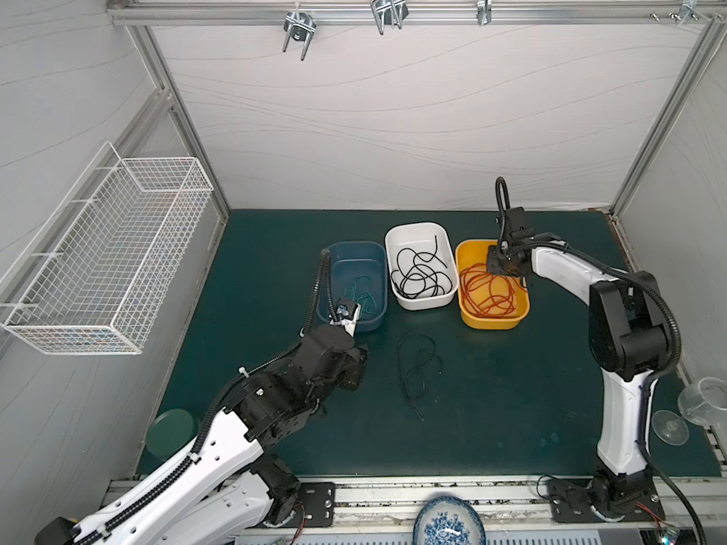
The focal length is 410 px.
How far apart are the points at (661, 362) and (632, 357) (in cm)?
5.4
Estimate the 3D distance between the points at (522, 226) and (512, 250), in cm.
8.0
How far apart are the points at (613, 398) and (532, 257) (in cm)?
26.1
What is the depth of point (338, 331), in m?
0.59
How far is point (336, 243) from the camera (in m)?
1.06
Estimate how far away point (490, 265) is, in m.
0.95
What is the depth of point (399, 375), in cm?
92.0
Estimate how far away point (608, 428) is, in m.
0.65
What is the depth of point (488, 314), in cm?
98.0
